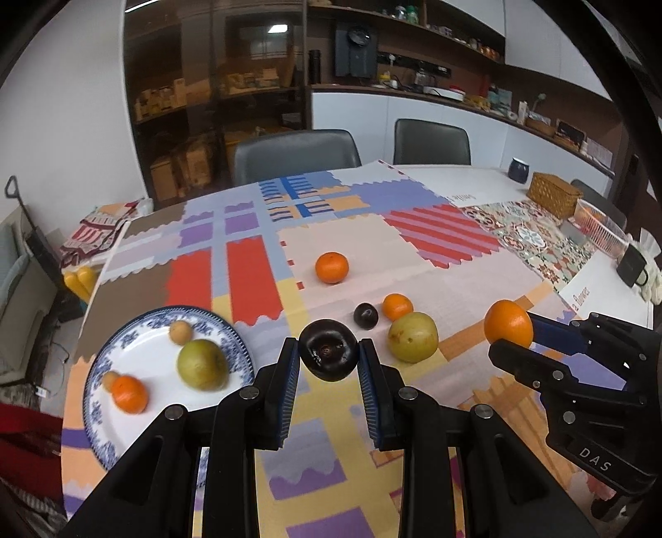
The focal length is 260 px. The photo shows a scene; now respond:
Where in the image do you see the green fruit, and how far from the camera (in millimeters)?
(202,364), 183 millimeters

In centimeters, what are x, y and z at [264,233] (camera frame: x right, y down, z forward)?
(-10.6, -8.0, 40.8)

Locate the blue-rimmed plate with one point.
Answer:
(99, 414)

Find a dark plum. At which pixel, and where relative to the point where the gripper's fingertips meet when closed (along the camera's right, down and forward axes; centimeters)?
[328,355], offset (0.0, -0.2, -2.0)

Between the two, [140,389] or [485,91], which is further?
[485,91]

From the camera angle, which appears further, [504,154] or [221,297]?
[504,154]

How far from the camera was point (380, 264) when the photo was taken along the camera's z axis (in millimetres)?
347

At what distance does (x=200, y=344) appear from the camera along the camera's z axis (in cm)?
19.4

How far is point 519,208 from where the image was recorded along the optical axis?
0.539 meters

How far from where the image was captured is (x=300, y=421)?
0.193 metres

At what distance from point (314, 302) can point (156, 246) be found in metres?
0.331

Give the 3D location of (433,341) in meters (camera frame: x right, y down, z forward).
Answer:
(0.095, 0.054, 0.212)

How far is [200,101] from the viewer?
83.5cm

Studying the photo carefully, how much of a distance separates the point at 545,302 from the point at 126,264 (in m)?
0.709

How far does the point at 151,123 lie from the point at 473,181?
4.499 feet

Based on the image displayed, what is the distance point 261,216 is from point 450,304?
35.2cm

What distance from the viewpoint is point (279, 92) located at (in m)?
0.941

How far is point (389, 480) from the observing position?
0.152 metres

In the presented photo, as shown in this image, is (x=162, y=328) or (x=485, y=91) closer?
(x=162, y=328)

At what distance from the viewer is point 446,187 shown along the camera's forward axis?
0.588m
